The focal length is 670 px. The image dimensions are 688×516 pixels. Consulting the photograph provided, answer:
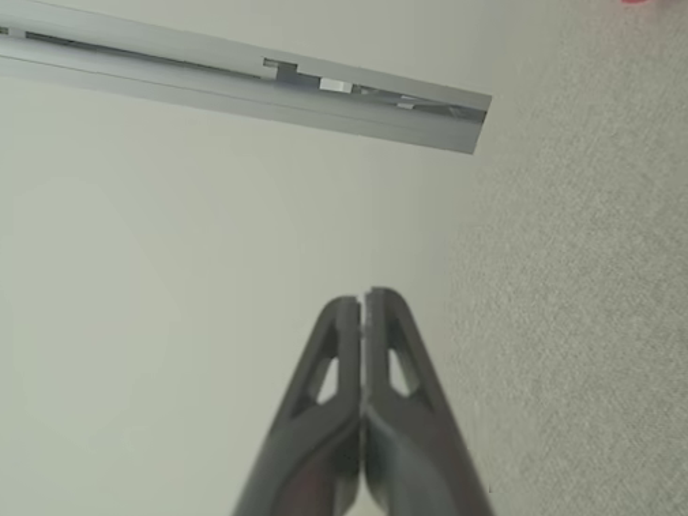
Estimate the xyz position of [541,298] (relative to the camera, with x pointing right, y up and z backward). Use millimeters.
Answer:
(84, -17, -285)

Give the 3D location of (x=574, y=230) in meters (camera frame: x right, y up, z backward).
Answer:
(0.091, 0.011, -0.263)

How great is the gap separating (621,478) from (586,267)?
0.246 feet

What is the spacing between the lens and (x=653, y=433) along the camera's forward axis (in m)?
0.202

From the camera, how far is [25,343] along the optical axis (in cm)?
69.6

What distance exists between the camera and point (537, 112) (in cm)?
31.7

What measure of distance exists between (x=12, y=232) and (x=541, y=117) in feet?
1.686

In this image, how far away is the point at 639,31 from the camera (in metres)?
0.236

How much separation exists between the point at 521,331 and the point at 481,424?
57mm

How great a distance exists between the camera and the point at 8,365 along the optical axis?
2.331 ft

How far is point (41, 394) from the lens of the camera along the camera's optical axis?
2.409ft

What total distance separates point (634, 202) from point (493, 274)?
0.392 feet

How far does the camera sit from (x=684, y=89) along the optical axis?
0.206 meters

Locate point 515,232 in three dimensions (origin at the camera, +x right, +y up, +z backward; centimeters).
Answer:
(8.3, 1.3, -32.3)

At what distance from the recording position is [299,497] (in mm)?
69

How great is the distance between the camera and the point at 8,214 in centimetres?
61.8
